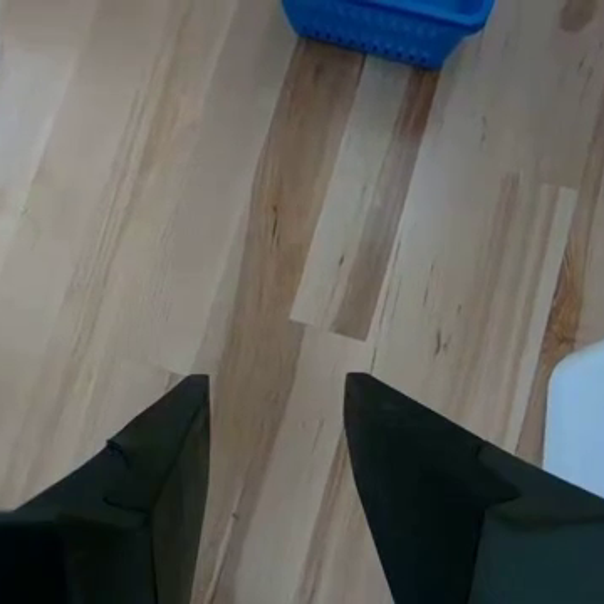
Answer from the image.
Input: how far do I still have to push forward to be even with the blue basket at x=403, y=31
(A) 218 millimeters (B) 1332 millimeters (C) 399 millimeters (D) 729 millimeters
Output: (A) 218 millimeters
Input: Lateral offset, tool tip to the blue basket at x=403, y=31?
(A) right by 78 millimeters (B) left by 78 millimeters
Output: (A) right by 78 millimeters
